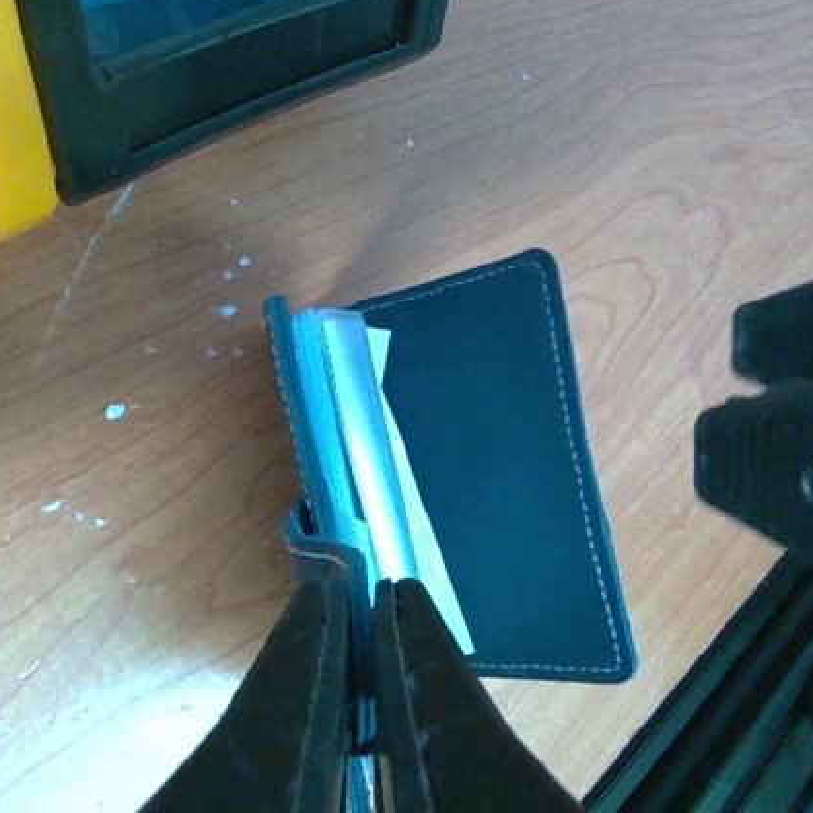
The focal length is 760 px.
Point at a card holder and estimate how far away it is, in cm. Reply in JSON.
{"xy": [479, 389], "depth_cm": 19.2}
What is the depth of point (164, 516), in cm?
19.5
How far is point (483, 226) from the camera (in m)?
0.262
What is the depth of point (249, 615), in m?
0.203
